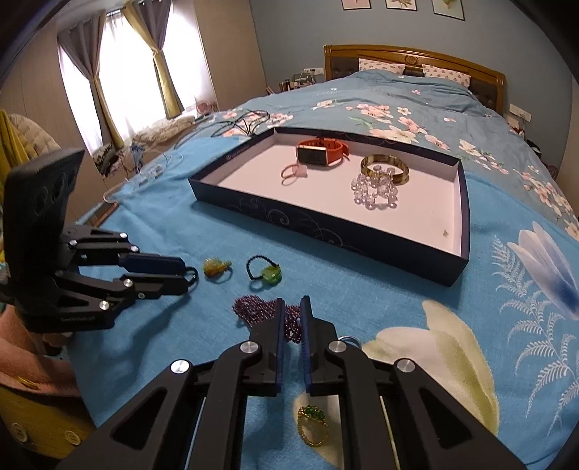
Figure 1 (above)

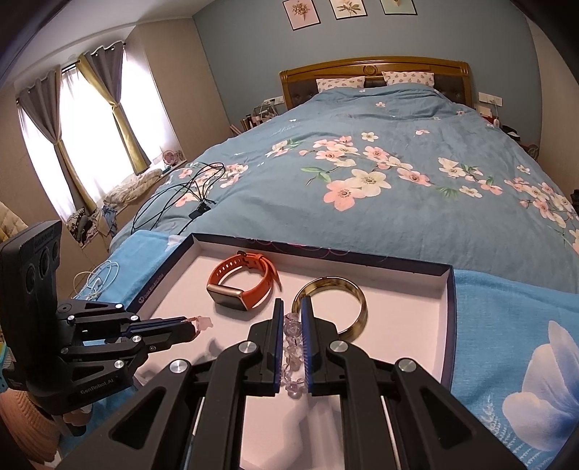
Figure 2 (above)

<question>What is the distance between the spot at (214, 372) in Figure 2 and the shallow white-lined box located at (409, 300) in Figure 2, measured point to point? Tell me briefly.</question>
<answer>Approximately 0.161 m.</answer>
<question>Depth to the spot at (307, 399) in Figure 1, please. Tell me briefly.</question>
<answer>Roughly 0.105 m from the viewpoint.</answer>
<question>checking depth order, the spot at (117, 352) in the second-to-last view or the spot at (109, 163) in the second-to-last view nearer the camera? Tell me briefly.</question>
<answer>It looks like the spot at (117, 352) in the second-to-last view is nearer.</answer>
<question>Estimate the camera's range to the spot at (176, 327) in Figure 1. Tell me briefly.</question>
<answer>0.147 m.</answer>
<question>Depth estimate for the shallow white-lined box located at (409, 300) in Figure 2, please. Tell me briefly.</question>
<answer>It's 0.165 m away.</answer>
